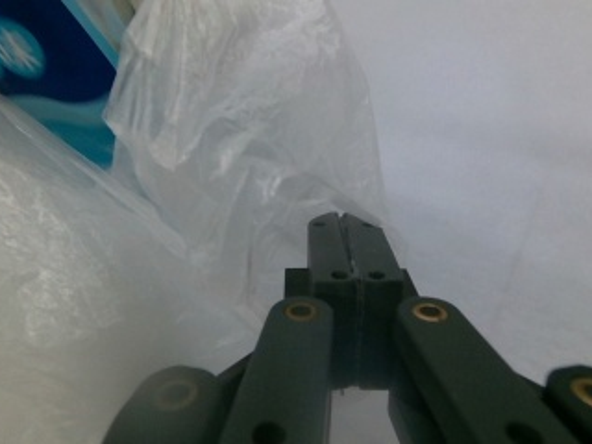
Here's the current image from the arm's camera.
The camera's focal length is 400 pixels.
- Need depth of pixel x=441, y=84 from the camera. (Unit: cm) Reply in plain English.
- The camera is 19.6 centimeters from pixel x=441, y=84.
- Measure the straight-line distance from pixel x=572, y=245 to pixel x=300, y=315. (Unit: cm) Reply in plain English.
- I'd say 11.9 centimeters.
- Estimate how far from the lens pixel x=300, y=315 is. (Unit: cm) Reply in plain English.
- I'd say 7.3 centimeters.
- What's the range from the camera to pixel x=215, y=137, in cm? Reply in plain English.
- It's roughly 18.0 centimeters from the lens.
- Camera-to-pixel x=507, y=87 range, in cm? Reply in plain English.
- Maybe 18.3 centimeters.
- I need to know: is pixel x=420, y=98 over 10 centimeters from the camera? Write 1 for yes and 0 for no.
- 1
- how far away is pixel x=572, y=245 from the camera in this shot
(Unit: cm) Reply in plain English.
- It's roughly 14.0 centimeters from the lens.
